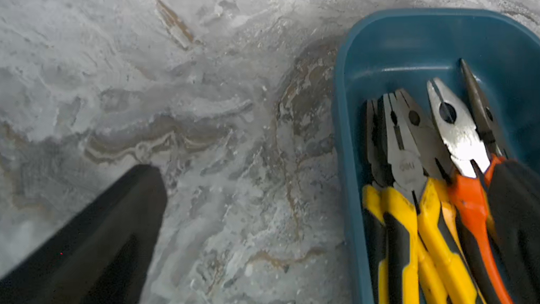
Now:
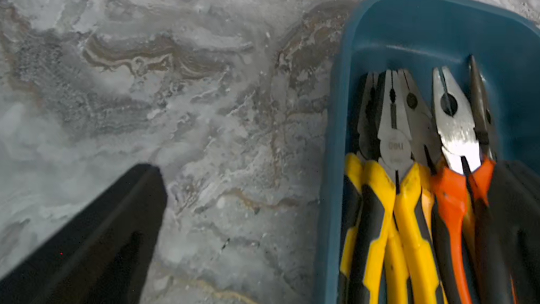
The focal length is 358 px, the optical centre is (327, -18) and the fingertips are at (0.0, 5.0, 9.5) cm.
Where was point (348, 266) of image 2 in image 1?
[386, 301]
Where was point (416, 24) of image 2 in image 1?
[404, 42]
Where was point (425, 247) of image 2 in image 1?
[456, 260]
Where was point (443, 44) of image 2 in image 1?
[433, 55]
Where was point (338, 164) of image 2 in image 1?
[354, 199]
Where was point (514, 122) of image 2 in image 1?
[514, 113]
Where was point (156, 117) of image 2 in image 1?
[168, 200]
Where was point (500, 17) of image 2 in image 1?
[478, 18]
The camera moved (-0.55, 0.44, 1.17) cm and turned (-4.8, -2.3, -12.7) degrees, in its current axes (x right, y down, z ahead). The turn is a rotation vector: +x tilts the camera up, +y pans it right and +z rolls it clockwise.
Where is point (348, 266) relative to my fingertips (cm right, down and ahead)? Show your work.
In image 1: (386, 301)
Lens distortion: small, but non-square pixels can throw off triangulation
Estimated depth ~ 19.0 cm
Right of the camera ~ 1.1 cm
Down from the camera ~ 14.2 cm
Offset = (right, down, depth) - fingertips = (1.1, 14.2, 19.0) - (0.0, 5.0, 9.5) = (1.1, 9.2, 9.5) cm
Would the fingertips close on that exact spot? no
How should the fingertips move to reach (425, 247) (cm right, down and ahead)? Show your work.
In image 1: (456, 260)
Lens distortion: small, but non-square pixels can throw off triangulation
Estimated depth ~ 19.5 cm
Right of the camera ~ 5.3 cm
Down from the camera ~ 13.5 cm
Offset = (right, down, depth) - fingertips = (5.3, 13.5, 19.5) - (0.0, 5.0, 9.5) = (5.3, 8.5, 10.0) cm
Would the fingertips close on that exact spot? no
